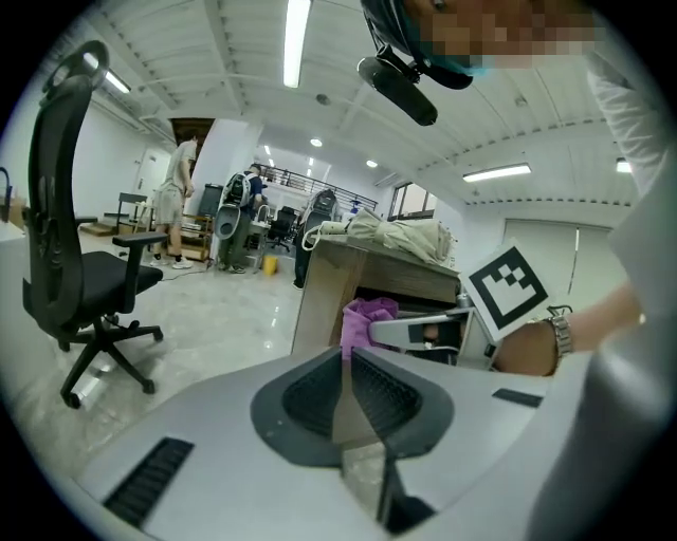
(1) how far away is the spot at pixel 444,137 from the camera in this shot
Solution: around 1.81 m
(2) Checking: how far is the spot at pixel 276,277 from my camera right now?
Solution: around 2.39 m
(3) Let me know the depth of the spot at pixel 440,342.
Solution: around 0.13 m
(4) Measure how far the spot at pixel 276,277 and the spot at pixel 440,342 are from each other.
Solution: around 2.51 m
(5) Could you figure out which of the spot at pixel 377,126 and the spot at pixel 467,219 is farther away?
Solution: the spot at pixel 467,219
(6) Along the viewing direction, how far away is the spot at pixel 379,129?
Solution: around 2.15 m
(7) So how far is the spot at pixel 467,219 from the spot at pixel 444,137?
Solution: around 2.61 m
